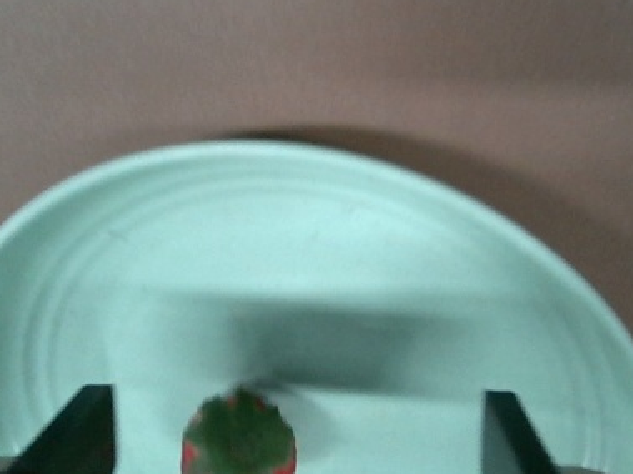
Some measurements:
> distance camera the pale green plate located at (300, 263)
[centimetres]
I'd say 17.2 centimetres.
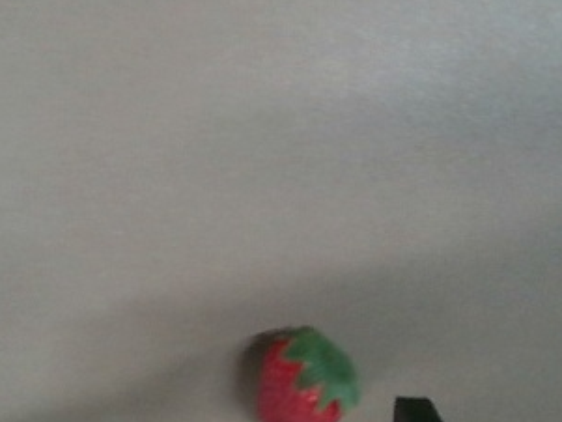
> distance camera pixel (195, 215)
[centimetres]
I'd say 24.2 centimetres.
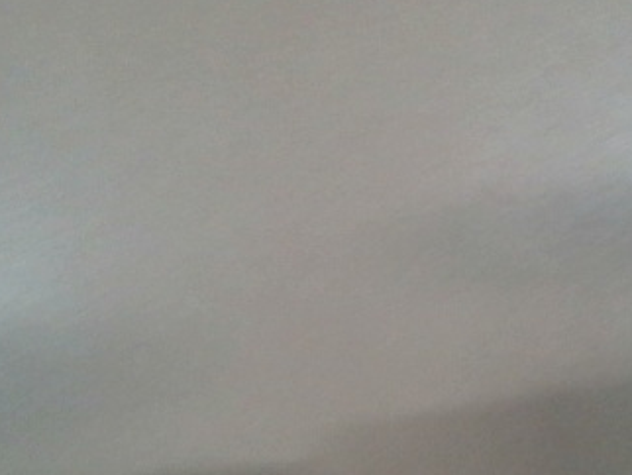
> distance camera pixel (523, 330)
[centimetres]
I'd say 24.8 centimetres.
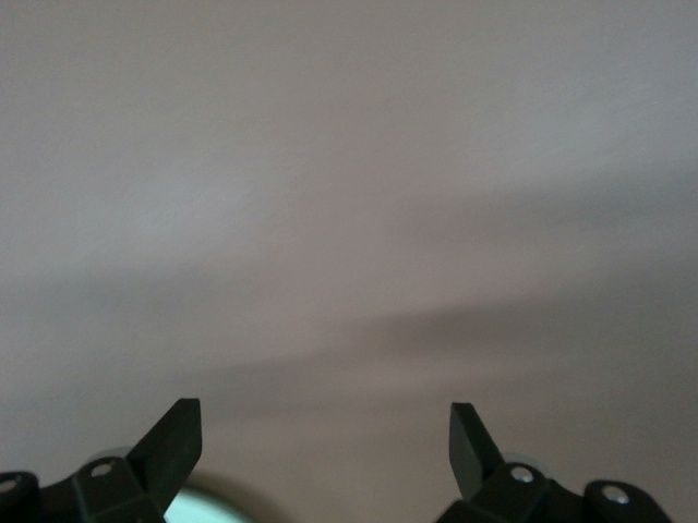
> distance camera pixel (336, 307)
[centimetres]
I'd say 28.2 centimetres.
